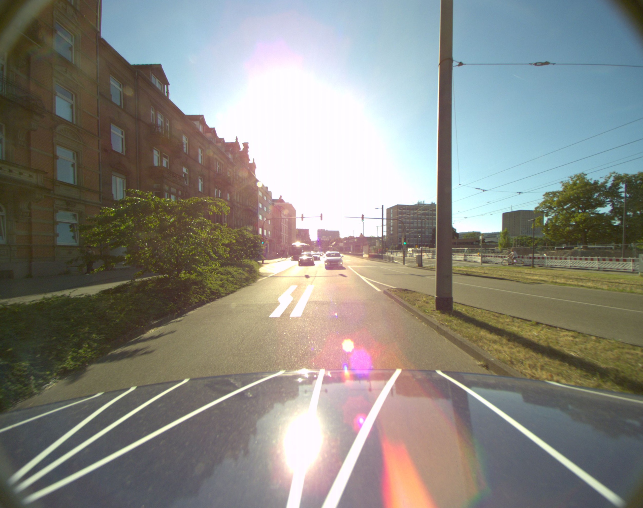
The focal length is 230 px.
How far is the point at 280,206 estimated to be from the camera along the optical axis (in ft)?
253

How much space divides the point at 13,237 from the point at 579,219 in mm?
85940

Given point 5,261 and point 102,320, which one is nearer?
point 102,320

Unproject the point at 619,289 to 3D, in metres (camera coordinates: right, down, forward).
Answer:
(12.53, 1.39, 9.53)

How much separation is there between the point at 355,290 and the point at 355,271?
6.80 meters

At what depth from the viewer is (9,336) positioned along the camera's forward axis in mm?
2996

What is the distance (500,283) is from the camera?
1090 centimetres

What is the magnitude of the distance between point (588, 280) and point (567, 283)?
9.89ft

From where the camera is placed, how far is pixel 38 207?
1196 cm

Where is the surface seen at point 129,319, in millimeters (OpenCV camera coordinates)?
(-3949, 1285, 4616)

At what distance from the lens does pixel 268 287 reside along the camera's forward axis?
1060 cm

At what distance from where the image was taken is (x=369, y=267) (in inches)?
778

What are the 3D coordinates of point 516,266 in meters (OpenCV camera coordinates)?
(18.50, 0.94, 21.52)

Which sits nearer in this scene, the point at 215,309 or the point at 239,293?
the point at 215,309

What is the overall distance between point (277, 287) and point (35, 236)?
13147 millimetres

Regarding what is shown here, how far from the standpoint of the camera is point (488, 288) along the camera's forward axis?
9.23m

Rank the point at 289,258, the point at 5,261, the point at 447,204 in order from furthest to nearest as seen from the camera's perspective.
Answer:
the point at 289,258, the point at 5,261, the point at 447,204

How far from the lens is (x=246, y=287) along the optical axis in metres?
10.5

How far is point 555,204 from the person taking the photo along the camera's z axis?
61.8m

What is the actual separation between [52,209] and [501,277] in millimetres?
25430

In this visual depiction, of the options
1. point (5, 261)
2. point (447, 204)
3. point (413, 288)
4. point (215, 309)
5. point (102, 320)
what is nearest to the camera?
point (102, 320)

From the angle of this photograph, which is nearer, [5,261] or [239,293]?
[239,293]

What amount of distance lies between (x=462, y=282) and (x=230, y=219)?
30620 mm
